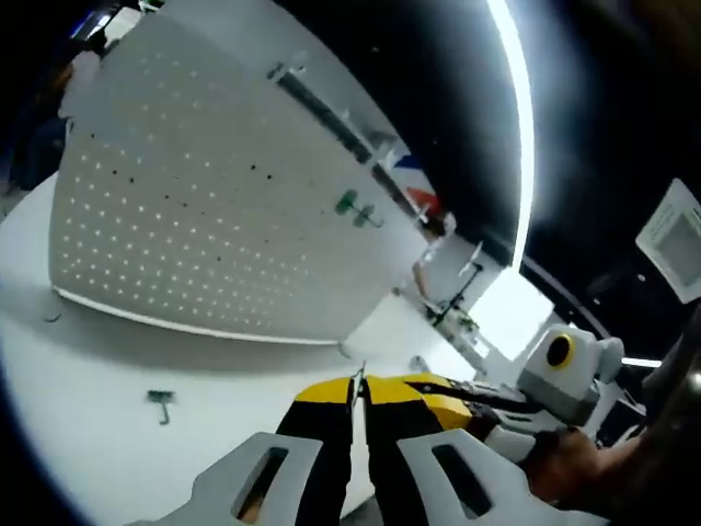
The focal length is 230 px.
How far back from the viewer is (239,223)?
0.270m

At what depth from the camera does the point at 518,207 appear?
308.1 cm

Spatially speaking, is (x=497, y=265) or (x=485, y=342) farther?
(x=497, y=265)

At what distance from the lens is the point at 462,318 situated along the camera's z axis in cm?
376.3

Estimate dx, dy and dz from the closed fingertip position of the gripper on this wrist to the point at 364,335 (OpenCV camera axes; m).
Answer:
(0.039, 0.193, 0.688)

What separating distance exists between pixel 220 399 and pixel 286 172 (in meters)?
0.327

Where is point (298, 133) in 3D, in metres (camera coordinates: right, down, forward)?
(-0.067, -0.162, 0.242)

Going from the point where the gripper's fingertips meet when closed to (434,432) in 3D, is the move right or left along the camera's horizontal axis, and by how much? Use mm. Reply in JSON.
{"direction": "right", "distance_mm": 27}

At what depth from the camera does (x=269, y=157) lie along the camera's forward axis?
0.794ft

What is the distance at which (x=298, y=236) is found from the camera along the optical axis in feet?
1.118

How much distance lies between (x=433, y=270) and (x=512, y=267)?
2.034 metres

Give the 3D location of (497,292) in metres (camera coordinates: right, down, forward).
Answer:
(3.403, 0.571, 4.743)

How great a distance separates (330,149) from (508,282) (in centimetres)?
578.6

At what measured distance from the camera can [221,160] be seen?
0.209 meters

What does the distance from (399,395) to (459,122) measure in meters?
3.233

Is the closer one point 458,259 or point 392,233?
point 392,233

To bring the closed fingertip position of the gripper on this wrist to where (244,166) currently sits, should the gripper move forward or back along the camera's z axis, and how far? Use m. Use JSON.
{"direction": "forward", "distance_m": 0.106}

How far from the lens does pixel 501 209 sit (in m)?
3.531

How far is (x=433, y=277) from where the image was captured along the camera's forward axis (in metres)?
5.195

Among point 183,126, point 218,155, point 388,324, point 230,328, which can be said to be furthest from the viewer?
point 388,324

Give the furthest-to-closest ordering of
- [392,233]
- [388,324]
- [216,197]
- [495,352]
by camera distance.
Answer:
[495,352]
[388,324]
[392,233]
[216,197]

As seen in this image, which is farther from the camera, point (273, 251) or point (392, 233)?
point (392, 233)

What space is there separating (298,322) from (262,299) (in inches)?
4.83

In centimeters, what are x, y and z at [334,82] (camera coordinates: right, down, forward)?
(-23.8, -227.7, 219.5)

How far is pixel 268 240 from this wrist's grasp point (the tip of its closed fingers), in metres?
0.240

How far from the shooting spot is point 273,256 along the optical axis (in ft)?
1.103

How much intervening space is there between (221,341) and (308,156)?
0.336 m
